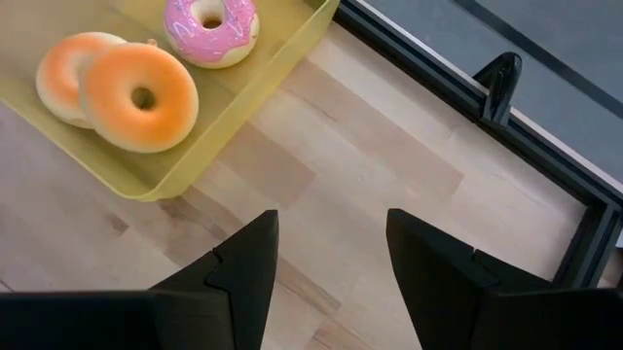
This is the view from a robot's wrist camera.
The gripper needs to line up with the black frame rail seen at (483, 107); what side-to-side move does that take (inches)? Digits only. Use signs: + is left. -6.1
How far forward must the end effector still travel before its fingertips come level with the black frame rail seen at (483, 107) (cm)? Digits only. 20.9
